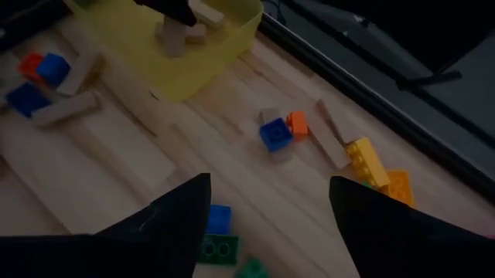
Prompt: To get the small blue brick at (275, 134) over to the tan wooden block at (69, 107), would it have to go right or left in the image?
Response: Left.

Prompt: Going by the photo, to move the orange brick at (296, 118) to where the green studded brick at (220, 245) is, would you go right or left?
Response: Left.

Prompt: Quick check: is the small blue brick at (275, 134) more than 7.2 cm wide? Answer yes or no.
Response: No.

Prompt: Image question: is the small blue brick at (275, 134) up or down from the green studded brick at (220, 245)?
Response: Up.

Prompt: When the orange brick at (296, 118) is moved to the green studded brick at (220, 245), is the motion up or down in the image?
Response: Down.

